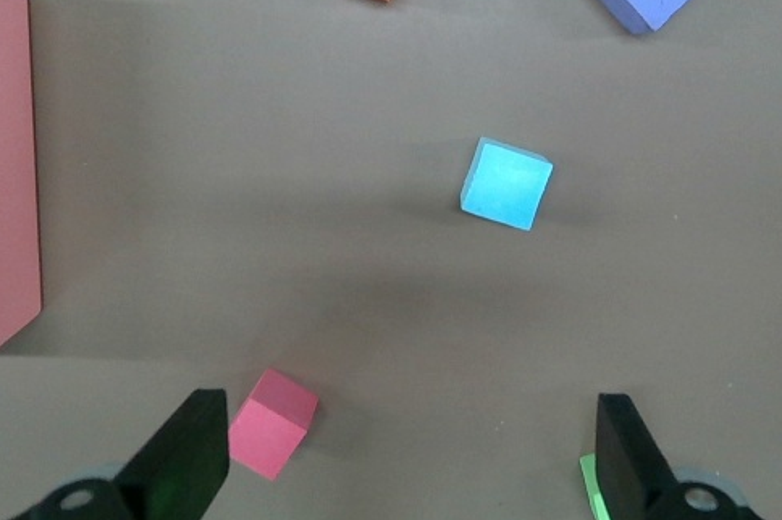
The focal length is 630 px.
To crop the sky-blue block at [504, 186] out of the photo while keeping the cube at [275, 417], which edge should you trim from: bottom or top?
Top.
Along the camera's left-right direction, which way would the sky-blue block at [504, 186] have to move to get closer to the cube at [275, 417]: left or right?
Left.
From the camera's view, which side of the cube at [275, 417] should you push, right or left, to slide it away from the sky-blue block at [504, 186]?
Right.
